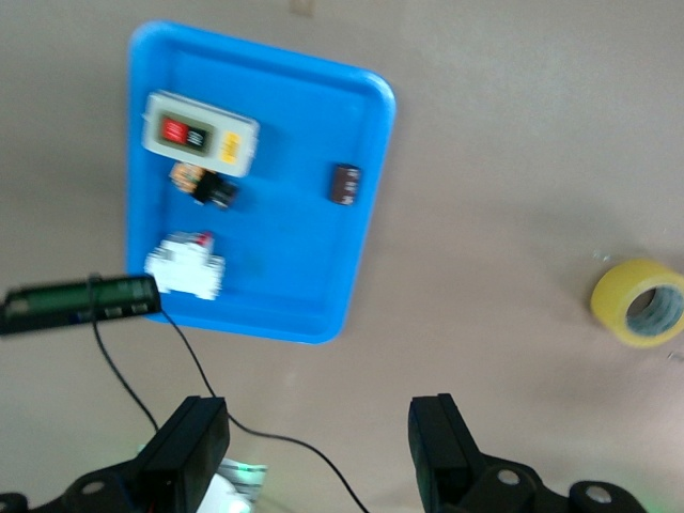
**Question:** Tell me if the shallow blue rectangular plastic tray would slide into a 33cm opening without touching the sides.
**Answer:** yes

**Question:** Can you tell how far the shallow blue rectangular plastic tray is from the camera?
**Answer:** 51.3cm

